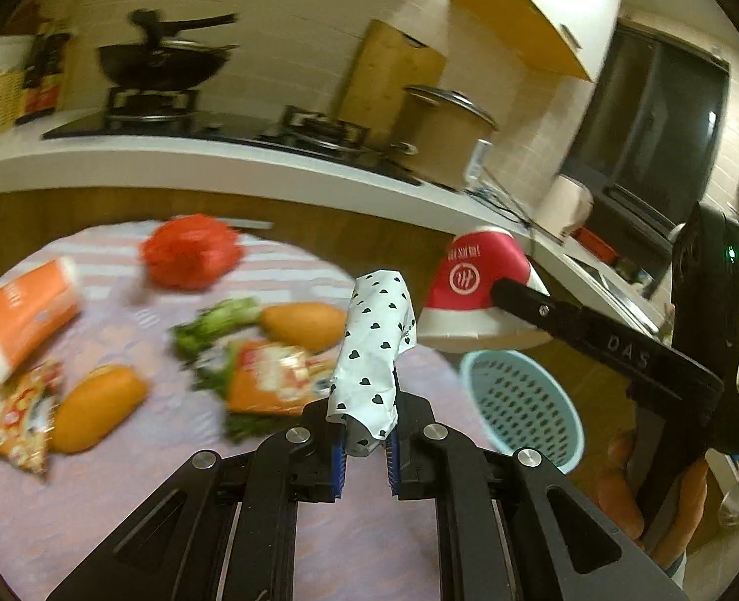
Operator: What distance separates the crumpled white heart-print wrapper from the camera? Round it. Reply in plain English.
Robot: Maybe 0.10m.
Operator: Depth of the spot at pixel 377,300 from the viewer? Round it. Reply in plain English.
Robot: The spot at pixel 377,300 sits about 0.12m away.
Operator: Judging from the image, how far is the spot at pixel 384,243 from the spot at pixel 194,289? Round it. Reply in plain English.
Robot: Around 0.35m, point to point.
